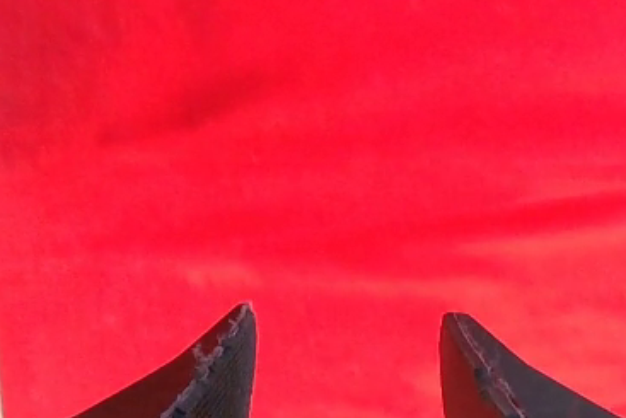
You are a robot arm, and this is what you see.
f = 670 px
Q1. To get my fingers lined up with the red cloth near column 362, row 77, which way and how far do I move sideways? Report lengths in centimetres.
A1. 0.3 cm to the right or so.

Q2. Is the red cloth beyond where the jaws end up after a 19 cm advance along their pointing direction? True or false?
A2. false

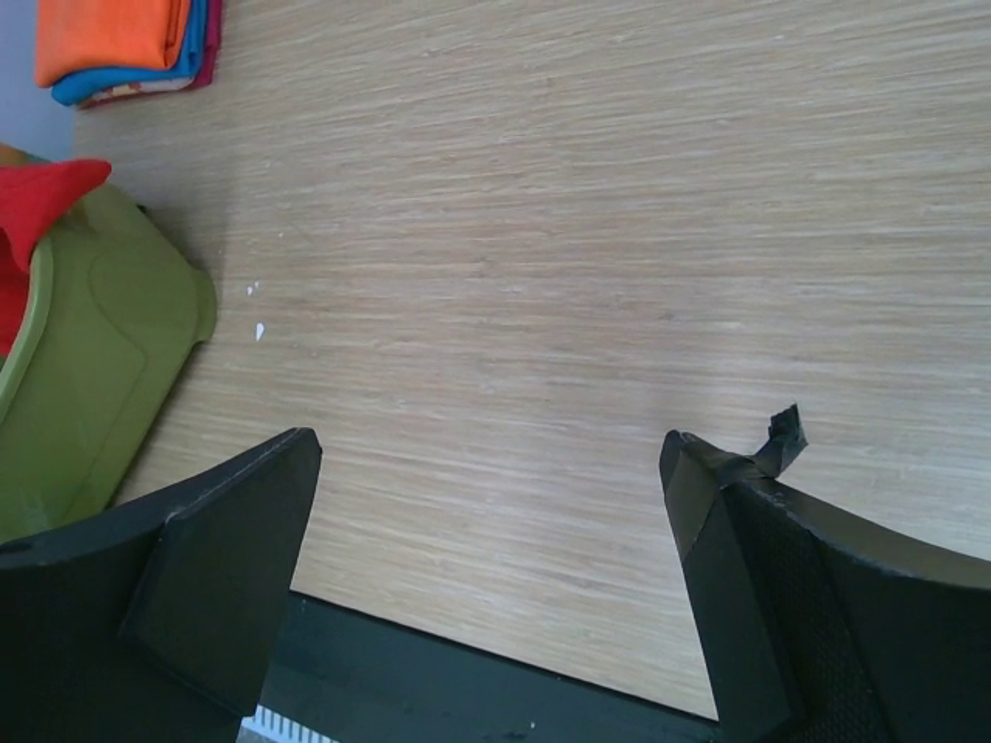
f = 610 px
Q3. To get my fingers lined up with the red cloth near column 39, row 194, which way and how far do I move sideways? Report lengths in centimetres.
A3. 32.3 cm to the left or so.

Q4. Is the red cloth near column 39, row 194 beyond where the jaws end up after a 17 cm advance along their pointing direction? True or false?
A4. true

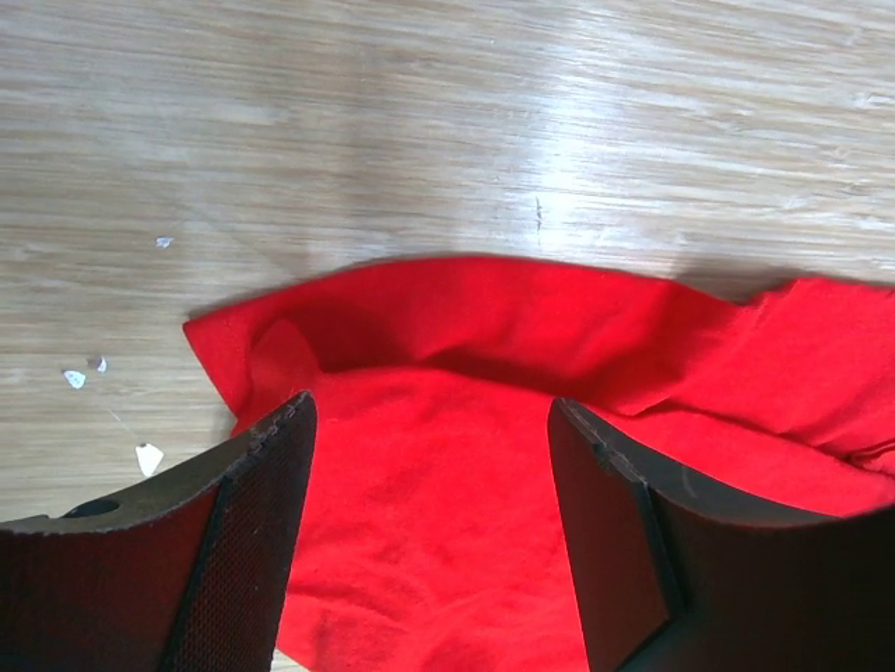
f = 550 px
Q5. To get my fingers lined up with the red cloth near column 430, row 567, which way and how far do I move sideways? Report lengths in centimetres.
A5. 0.5 cm to the left or so.

